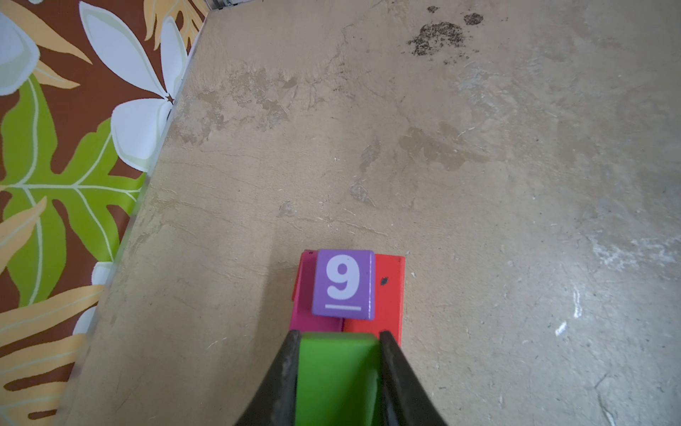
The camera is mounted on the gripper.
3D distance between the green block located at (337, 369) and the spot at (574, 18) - 35.5 centimetres.
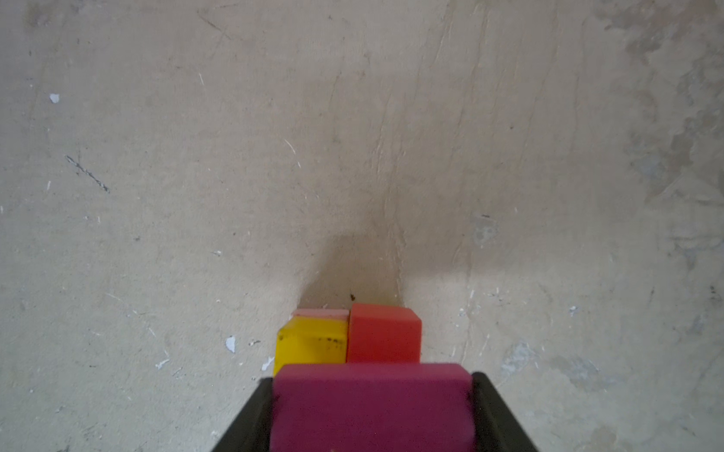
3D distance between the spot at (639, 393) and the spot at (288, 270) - 20.7 centimetres.
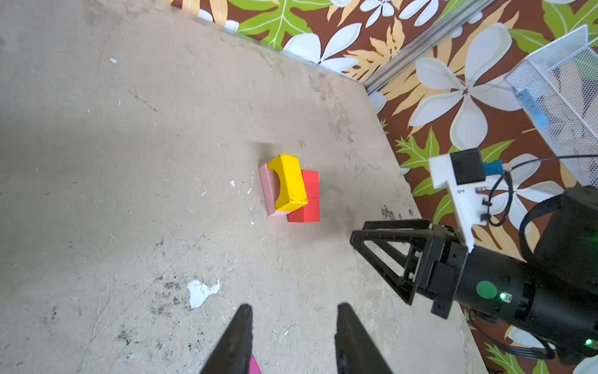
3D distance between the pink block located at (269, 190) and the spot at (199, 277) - 11.7 centimetres.
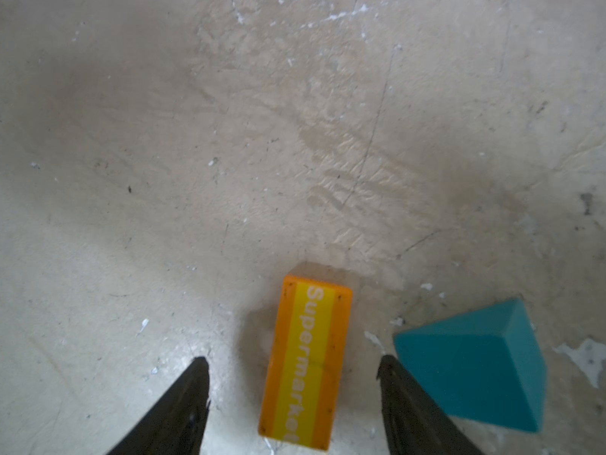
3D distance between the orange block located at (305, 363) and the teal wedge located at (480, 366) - 6.2 centimetres.
